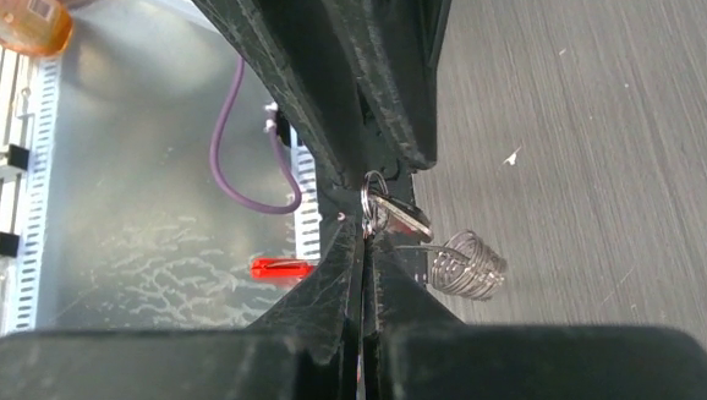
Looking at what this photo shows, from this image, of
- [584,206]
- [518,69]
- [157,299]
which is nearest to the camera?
[584,206]

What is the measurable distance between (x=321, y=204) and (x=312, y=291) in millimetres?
447

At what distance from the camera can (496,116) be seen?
0.519m

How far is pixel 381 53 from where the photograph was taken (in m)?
0.121

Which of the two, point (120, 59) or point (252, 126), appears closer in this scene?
point (252, 126)

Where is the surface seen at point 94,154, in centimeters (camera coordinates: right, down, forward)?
(-32.5, -5.7, 67.5)

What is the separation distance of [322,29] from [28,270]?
2.148 ft

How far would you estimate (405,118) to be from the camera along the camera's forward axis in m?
0.127

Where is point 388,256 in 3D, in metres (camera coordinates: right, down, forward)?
(0.008, 0.012, 0.117)

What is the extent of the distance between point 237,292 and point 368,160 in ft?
1.438

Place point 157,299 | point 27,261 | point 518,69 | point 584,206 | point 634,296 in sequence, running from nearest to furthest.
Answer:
1. point 634,296
2. point 584,206
3. point 518,69
4. point 157,299
5. point 27,261

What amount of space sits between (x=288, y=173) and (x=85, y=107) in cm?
32.5

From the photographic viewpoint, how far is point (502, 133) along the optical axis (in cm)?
51.2

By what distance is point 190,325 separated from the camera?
0.569 meters

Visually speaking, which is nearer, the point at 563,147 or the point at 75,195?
the point at 563,147

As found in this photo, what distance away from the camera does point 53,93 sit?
727 mm

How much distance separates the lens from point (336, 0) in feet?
0.393

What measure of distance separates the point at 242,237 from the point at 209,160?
0.105m

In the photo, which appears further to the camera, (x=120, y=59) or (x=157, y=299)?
(x=120, y=59)

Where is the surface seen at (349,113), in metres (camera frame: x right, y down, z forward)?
(-0.001, -0.025, 0.149)

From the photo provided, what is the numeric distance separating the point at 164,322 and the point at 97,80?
0.346 meters

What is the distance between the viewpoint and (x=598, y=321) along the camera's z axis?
1.463ft

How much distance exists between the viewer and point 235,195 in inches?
22.99
